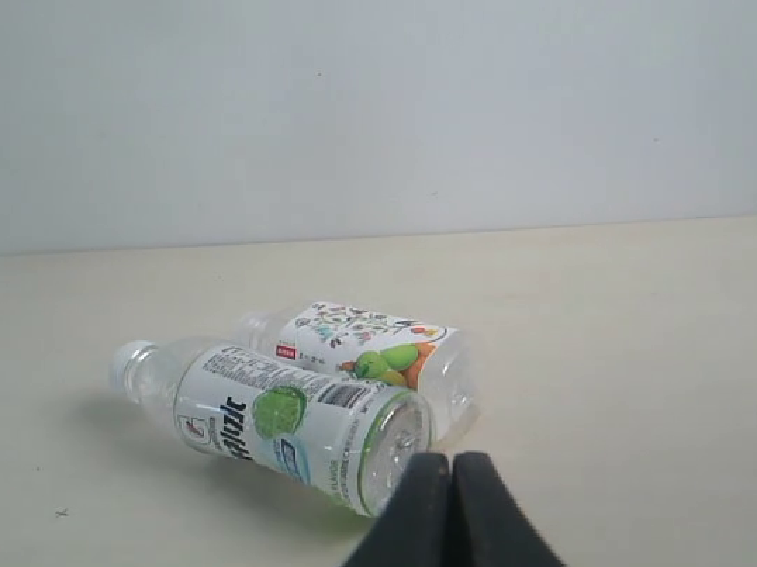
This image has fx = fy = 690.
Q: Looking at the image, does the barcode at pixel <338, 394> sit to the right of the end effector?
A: No
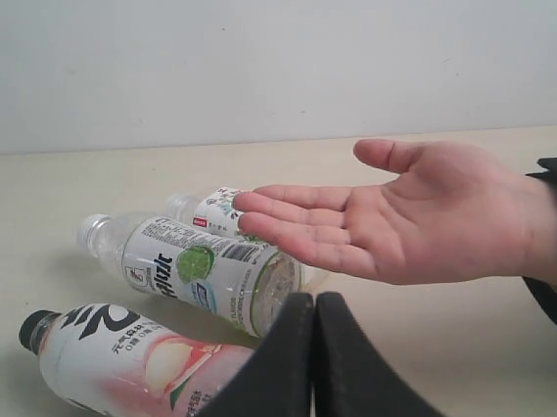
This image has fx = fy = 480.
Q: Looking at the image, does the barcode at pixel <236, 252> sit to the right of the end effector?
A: No
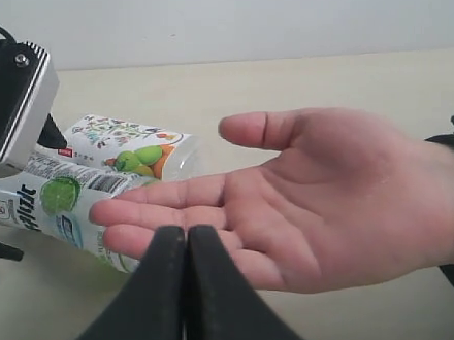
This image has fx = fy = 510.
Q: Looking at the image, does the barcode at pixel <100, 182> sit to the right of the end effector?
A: No
